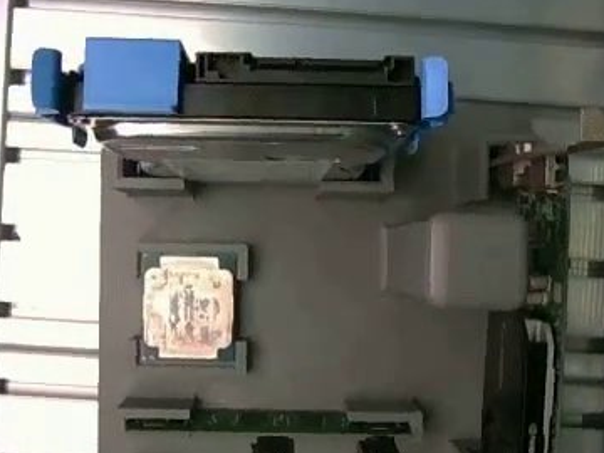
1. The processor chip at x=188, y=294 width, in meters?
0.044m.
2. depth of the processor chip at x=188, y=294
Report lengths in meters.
0.319m.
